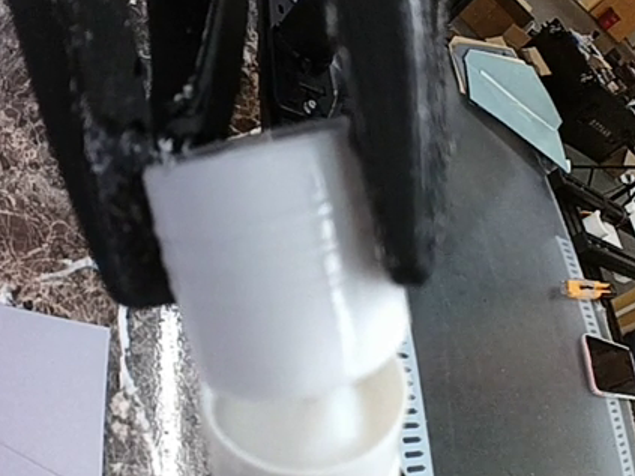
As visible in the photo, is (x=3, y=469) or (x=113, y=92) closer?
(x=113, y=92)

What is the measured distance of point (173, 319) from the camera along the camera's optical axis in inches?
11.65

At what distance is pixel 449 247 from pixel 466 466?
21.0 centimetres

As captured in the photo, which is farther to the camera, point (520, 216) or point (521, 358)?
point (520, 216)

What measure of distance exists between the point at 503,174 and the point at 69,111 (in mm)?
662

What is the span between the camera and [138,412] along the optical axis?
0.838 feet

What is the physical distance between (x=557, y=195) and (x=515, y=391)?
394 mm

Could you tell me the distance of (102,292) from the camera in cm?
27.6

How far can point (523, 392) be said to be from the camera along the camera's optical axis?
0.452 m

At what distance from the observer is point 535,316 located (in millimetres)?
527

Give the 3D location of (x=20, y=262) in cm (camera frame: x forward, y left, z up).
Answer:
(25.3, 16.4, -1.6)

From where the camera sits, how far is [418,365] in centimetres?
39.0

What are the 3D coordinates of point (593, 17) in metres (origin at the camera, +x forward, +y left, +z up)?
(4.167, -2.696, 2.063)

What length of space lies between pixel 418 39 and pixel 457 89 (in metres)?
0.712

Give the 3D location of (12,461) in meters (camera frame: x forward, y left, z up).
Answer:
(0.202, 0.144, -0.110)

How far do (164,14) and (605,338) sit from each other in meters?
0.701

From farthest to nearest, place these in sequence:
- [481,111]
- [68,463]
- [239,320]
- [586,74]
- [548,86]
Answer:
[548,86]
[586,74]
[481,111]
[68,463]
[239,320]

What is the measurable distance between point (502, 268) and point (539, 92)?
40.3 centimetres

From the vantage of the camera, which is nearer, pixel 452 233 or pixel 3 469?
pixel 3 469

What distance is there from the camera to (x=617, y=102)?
3.057 metres

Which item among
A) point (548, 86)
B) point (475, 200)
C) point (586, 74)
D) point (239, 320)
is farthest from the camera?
point (548, 86)

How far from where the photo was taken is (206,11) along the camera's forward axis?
0.239ft

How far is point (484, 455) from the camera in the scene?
384 mm
